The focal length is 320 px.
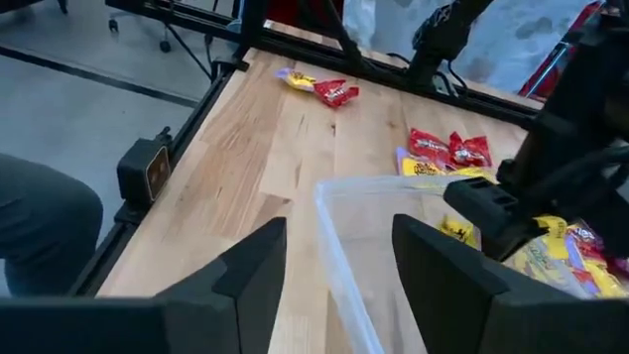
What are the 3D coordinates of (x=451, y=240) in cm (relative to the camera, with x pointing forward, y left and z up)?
(8.3, -3.5, -1.6)

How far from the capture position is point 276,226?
0.09m

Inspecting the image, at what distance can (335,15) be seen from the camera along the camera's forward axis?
60.1 cm

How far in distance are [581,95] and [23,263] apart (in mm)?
695

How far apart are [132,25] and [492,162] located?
2583mm

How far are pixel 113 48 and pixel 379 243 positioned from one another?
2.29 metres

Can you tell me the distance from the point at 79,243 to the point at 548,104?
26.05 inches

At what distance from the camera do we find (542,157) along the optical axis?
0.25 m

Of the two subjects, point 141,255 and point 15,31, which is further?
point 15,31

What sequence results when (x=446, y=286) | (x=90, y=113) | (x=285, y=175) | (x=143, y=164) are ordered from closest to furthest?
(x=446, y=286)
(x=143, y=164)
(x=285, y=175)
(x=90, y=113)

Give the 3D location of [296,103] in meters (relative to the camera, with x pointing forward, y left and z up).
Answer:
(0.527, 0.030, 0.120)

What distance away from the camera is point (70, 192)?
0.50m

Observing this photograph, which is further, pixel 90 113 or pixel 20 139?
pixel 90 113

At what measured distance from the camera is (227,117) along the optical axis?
451 mm

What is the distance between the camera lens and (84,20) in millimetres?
2146

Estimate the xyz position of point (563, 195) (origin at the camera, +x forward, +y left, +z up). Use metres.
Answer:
(0.244, -0.189, -0.014)

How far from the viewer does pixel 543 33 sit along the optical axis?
1.10m

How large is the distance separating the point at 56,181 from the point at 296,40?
500 millimetres

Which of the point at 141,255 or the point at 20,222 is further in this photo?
the point at 20,222

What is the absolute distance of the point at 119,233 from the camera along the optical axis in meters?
0.29

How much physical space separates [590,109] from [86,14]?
2874 millimetres

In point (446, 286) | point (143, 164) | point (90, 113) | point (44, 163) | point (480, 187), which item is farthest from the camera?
point (90, 113)

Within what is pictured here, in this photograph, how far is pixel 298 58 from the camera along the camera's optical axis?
649mm
